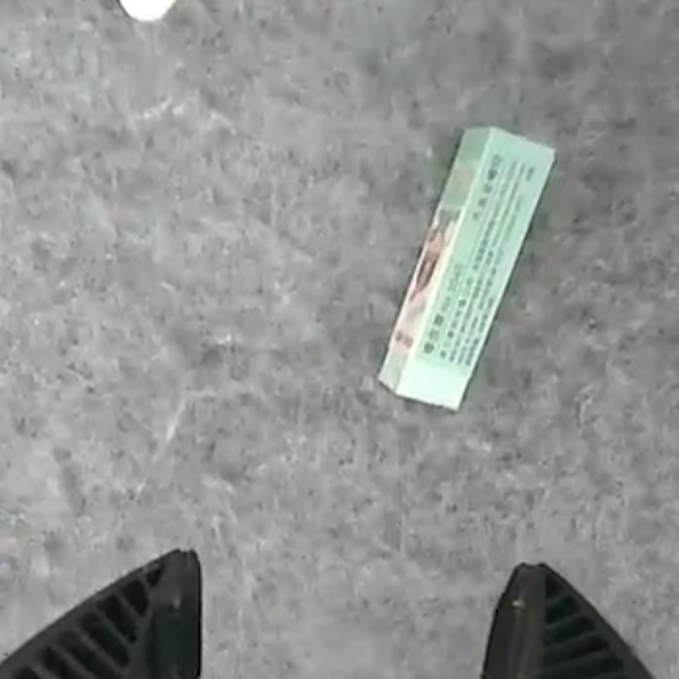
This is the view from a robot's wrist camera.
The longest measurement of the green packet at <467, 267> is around 6.0 centimetres.
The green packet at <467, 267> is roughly 2.1 centimetres across.
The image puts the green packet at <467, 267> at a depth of 19.2 centimetres.
